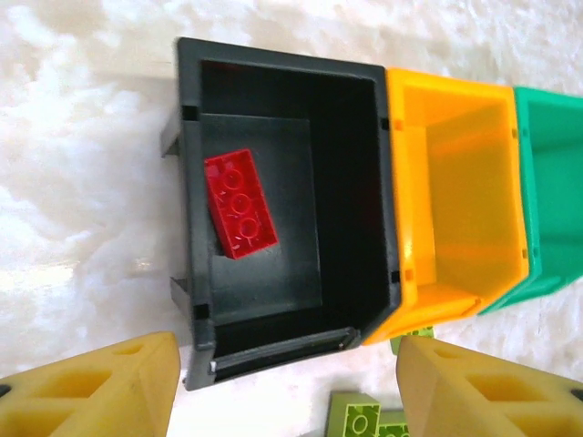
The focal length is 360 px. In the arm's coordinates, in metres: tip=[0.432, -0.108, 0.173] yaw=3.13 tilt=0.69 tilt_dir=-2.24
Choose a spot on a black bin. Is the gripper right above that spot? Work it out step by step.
Black bin: pixel (273, 264)
Spot straight below the gripper: (211, 308)
Error right in the image ~ 0.065 m
Error up in the image ~ 0.016 m
Image right, in the arm's axes = (cos(yaw), sin(yaw)) = (cos(3.13), sin(3.13)) = (-1.000, 0.012)
Image up, in the arm's axes = (-sin(yaw), cos(yaw)) = (-0.012, -1.000)
Move = error right * image right + error up * image up = 0.065 * (-1.000, 0.012) + 0.016 * (-0.012, -1.000) = (-0.065, -0.015) m
New position = tip + move = (0.432, -0.108) + (-0.065, -0.015) = (0.367, -0.123) m
Distance to move = sqrt((-0.065)**2 + (-0.015)**2) = 0.067 m
Lined up (within 0.02 m)? 0.067 >= 0.02, so no
